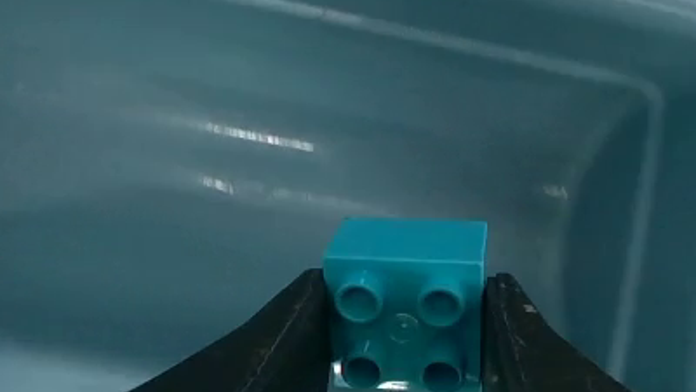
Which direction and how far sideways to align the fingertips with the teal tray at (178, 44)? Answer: left 74 mm
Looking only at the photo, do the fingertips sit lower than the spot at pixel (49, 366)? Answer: no
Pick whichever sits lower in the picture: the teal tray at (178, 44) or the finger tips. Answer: the finger tips
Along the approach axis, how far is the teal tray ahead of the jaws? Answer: about 95 mm
